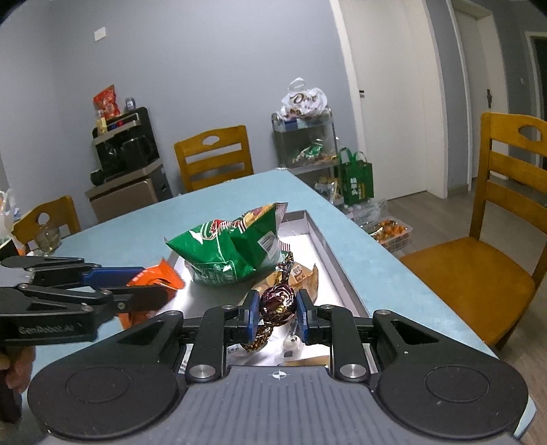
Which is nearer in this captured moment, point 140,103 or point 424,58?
point 140,103

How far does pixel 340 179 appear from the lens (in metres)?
1.699

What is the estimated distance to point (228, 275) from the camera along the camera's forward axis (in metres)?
0.238

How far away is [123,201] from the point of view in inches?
46.31

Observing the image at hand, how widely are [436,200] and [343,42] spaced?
1624mm

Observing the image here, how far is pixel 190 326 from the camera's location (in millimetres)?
89

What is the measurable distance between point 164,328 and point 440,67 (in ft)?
8.482

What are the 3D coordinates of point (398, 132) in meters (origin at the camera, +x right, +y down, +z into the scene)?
(1.001, -0.882, 1.902)

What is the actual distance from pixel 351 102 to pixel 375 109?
0.941 ft

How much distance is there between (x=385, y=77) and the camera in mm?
1669

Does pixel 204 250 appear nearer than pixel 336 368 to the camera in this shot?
No

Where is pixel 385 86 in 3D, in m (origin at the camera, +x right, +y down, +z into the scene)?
(0.848, -1.215, 1.699)

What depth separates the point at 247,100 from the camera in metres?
1.465

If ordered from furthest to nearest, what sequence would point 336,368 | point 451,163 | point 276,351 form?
point 451,163, point 276,351, point 336,368

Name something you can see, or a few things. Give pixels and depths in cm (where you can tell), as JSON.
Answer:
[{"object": "metal cart", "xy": [304, 144], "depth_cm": 156.5}, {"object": "orange packet", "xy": [160, 277], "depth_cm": 18.4}, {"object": "tan wrapped pastry", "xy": [301, 274], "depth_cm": 22.5}, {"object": "dark foil-wrapped candy", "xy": [278, 301], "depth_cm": 13.7}, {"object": "green chip bag", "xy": [232, 249], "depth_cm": 24.6}, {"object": "box", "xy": [327, 261]}]

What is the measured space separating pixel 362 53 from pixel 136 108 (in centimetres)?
169.9

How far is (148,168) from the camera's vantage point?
1.208 meters

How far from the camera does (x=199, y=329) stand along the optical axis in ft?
0.266
